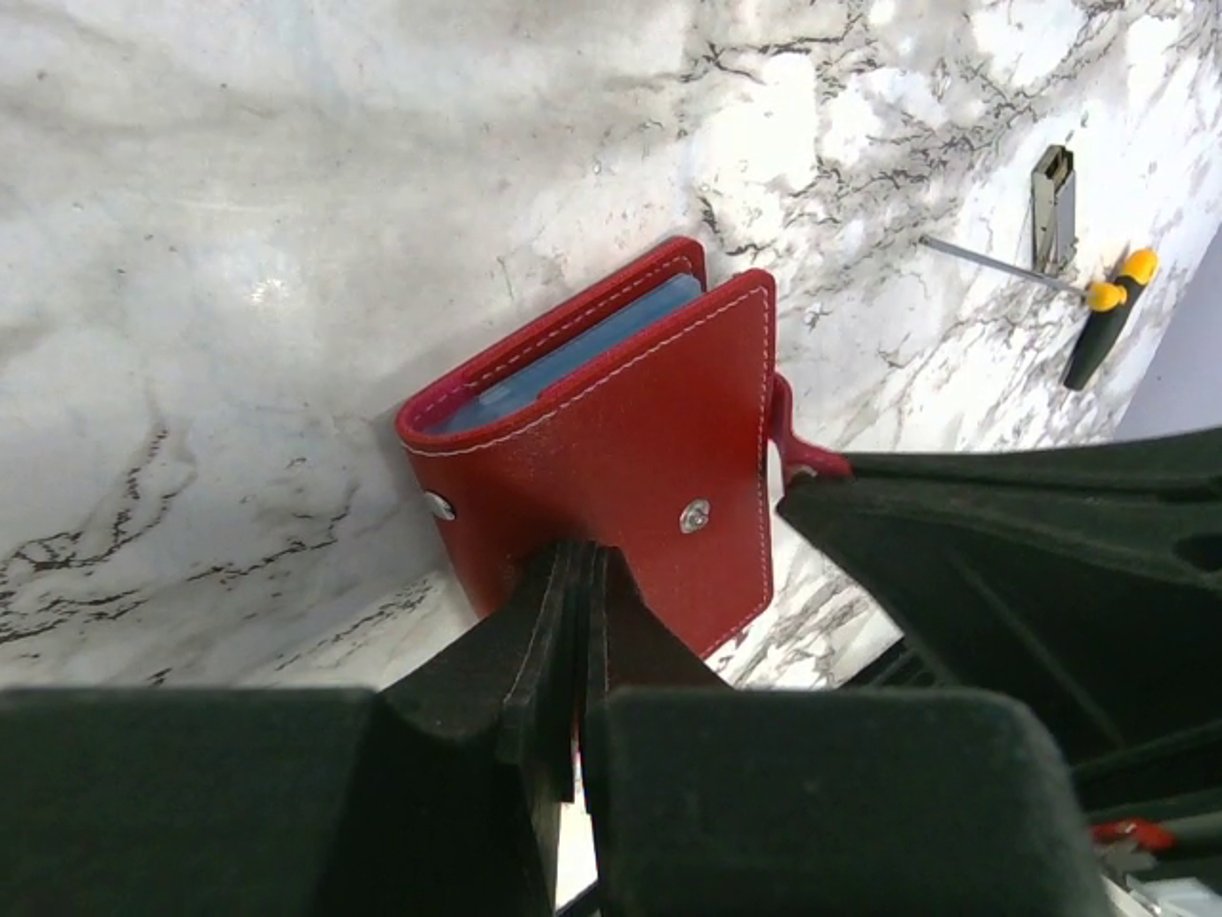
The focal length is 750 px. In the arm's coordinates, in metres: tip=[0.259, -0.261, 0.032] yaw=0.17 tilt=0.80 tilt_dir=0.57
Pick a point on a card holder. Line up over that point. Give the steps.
Card holder: at (634, 457)
Going straight down, the gripper lands at: (525, 520)
Offset right in the picture ≈ 0.014 m
Offset up in the picture ≈ 0.020 m
Picture right, in the arm's axes = (cos(yaw), sin(yaw)) = (cos(0.17), sin(0.17)) = (0.986, 0.169)
Picture up, in the arm's axes = (-sin(yaw), cos(yaw)) = (-0.169, 0.986)
Move = offset right × picture right + offset up × picture up = 0.014 × (0.986, 0.169) + 0.020 × (-0.169, 0.986) = (0.010, 0.022) m
Target = tip + move = (0.259, -0.261) + (0.010, 0.022) = (0.269, -0.239) m
Length of the move = √(0.010² + 0.022²) = 0.024 m
Lined up already (within 0.02 m)? 0.024 ≥ 0.02, so no
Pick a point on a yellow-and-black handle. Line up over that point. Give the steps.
Yellow-and-black handle: at (1110, 300)
Going straight down, the gripper lands at: (525, 520)
Offset right in the picture ≈ 0.355 m
Offset up in the picture ≈ -0.039 m (as if seen from straight overhead; perspective puts the point's pixel above the landing spot)
Picture right, in the arm's axes = (cos(yaw), sin(yaw)) = (cos(0.17), sin(0.17)) = (0.986, 0.169)
Picture up, in the arm's axes = (-sin(yaw), cos(yaw)) = (-0.169, 0.986)
Move = offset right × picture right + offset up × picture up = 0.355 × (0.986, 0.169) + (-0.039) × (-0.169, 0.986) = (0.357, 0.022) m
Target = tip + move = (0.259, -0.261) + (0.357, 0.022) = (0.616, -0.239) m
Length of the move = √(0.357² + 0.022²) = 0.358 m
Lined up already (within 0.02 m)? 0.358 ≥ 0.02, so no
